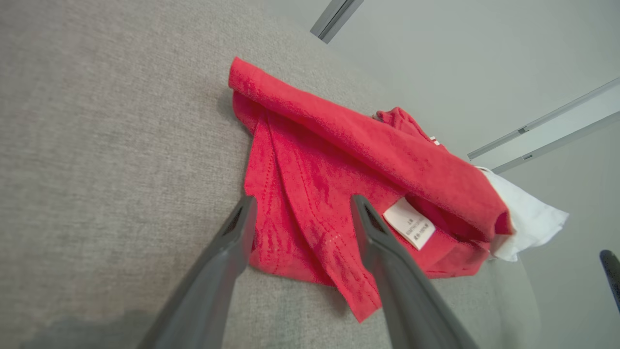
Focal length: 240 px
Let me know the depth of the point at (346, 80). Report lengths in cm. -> I'd estimate 29cm.
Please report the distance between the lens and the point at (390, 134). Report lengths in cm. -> Estimated at 15cm.
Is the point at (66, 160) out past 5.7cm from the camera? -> Yes
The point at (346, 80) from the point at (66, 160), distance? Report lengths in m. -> I'd say 0.28m.
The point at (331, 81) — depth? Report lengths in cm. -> The camera is 26cm from the point at (331, 81).
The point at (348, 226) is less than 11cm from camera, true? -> No
